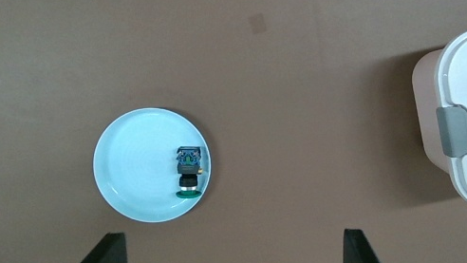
the blue plate - width (millimetres): 186
the blue plate depth (from camera) (millimetres): 598
